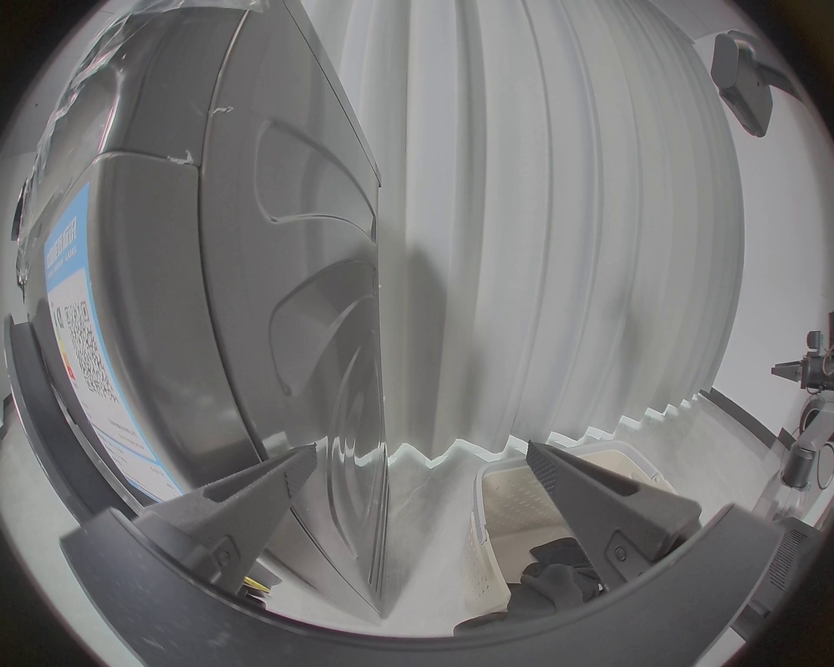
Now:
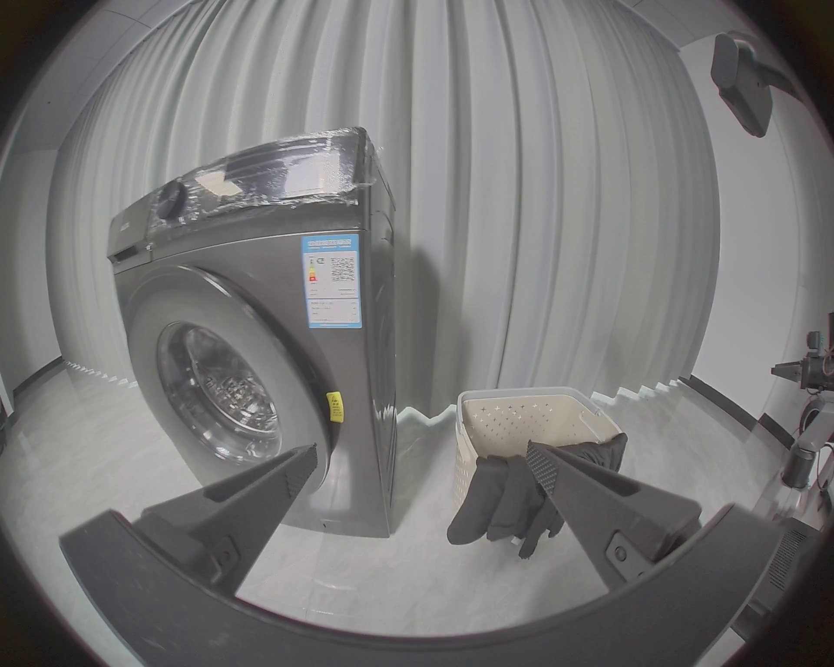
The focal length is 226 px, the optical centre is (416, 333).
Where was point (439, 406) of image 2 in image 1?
[443, 444]
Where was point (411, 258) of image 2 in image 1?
[406, 259]
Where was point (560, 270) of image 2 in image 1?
[596, 274]
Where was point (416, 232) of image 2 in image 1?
[413, 226]
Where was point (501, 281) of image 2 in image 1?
[529, 290]
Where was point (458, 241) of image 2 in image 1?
[472, 234]
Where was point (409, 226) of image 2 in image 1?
[404, 217]
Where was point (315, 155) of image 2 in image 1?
out of view
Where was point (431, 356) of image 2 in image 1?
[434, 390]
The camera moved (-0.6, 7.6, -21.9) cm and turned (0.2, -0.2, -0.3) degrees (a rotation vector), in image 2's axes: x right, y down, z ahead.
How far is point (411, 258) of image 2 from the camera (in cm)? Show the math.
Same point in image 1: (406, 259)
Lens distortion: small
With the camera's turn undone = (406, 259) rotated by (-0.2, 0.2, 0.3) degrees = (407, 260)
Disparity in x = 407 - 411 = -4 px, too small to triangulate
Depth ~ 79.6 cm
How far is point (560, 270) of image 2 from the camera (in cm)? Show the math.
Same point in image 1: (596, 274)
Lens distortion: too large to triangulate
Depth ~ 82.2 cm
